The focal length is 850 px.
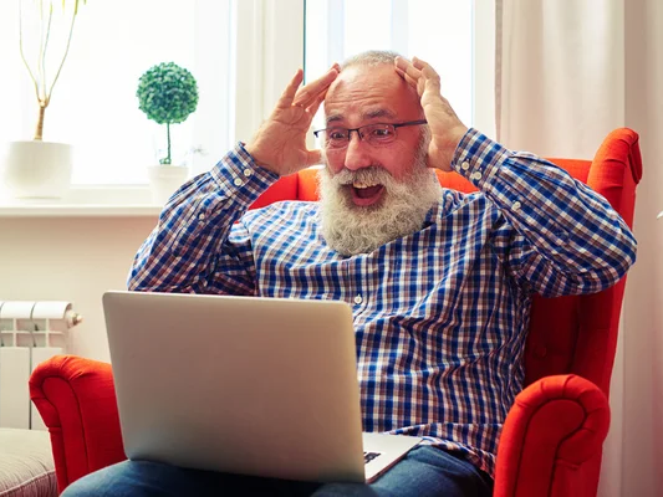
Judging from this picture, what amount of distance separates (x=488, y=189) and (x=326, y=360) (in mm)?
616

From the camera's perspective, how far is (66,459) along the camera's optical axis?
1389 millimetres

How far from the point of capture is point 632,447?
2.05 metres

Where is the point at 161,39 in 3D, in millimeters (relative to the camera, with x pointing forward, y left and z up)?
(2580, 518, 637)

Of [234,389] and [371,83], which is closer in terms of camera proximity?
[234,389]

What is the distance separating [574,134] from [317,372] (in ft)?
4.04

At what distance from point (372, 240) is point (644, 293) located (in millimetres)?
809

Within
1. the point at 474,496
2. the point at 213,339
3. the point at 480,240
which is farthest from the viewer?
the point at 480,240

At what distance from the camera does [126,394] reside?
115 centimetres

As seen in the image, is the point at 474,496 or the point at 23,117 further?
the point at 23,117

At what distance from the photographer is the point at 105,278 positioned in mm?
2431

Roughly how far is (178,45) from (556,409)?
1.84 metres

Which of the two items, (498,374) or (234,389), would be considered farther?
(498,374)

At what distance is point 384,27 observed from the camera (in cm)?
233

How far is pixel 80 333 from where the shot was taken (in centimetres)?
243

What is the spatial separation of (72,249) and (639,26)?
1.64 meters

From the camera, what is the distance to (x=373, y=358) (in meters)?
1.49

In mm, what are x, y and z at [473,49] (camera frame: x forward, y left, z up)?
(2282, -383, 540)

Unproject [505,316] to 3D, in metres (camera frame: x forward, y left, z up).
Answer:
(1.56, -0.32, -0.13)

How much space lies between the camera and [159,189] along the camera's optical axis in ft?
7.85

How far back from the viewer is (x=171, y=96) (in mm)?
2295

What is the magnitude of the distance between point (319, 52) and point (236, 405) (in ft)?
4.93

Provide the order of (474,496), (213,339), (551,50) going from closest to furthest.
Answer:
(213,339)
(474,496)
(551,50)
